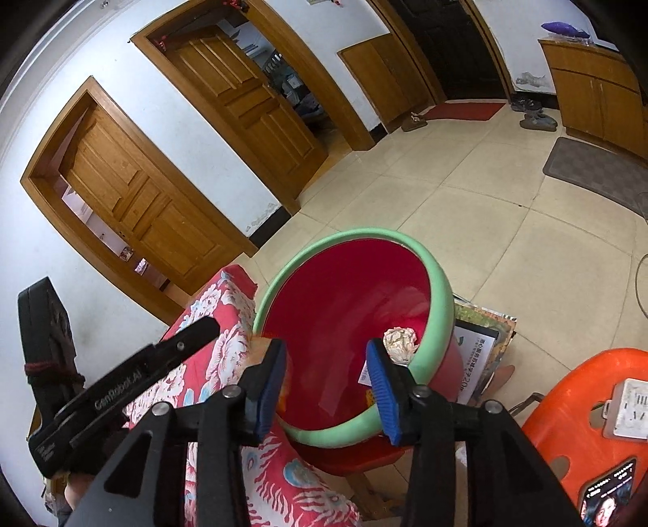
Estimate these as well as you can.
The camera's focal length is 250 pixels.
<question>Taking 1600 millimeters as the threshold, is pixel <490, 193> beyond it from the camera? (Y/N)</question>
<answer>N</answer>
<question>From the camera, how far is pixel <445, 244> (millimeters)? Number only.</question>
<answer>874</answer>
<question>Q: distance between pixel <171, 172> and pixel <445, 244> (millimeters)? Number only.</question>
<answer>1668</answer>
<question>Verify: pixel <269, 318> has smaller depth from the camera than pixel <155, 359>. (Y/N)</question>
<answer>N</answer>
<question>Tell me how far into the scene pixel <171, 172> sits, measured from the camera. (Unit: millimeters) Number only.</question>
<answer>1317</answer>
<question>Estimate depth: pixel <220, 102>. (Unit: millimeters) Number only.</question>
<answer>1437</answer>
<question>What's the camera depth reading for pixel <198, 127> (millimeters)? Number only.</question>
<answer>1263</answer>
